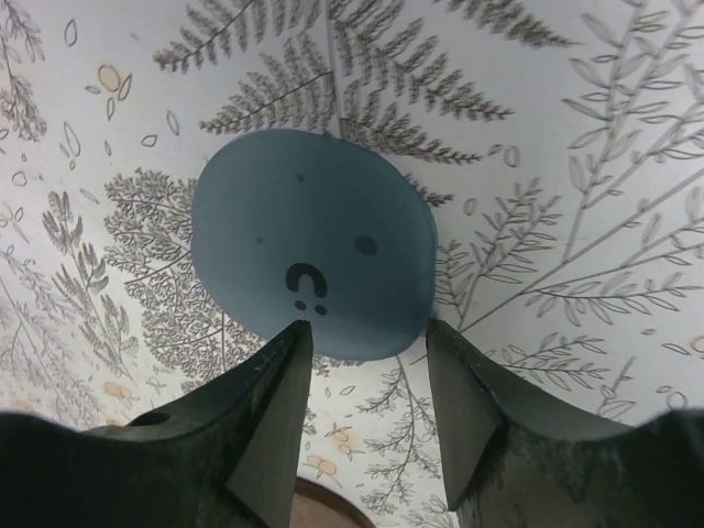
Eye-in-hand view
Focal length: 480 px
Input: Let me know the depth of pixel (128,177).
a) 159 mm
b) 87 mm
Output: a
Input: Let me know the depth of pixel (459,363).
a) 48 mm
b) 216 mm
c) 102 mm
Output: c
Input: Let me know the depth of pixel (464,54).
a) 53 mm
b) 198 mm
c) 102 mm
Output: c
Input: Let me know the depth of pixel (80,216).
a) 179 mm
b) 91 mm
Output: a
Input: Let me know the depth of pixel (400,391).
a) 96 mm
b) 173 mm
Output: b
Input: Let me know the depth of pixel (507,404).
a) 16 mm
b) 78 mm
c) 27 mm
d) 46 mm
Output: b
